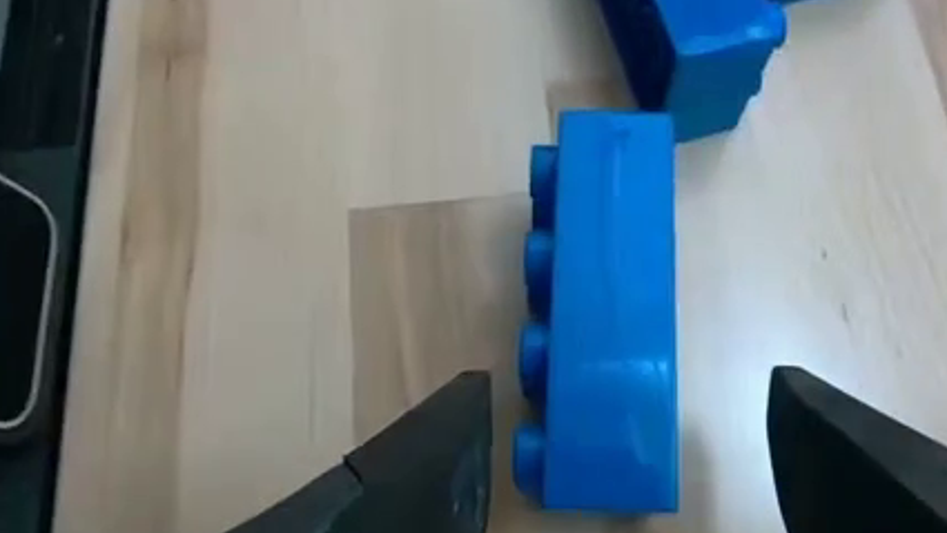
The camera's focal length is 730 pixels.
How much jaw opening does the blue block located at x=598, y=456 require? (Unit: cm) Number only. Answer: 2.2
Need to know how long the blue block located at x=598, y=456 is before moving on. (Unit: cm) Number only. Answer: 6.2
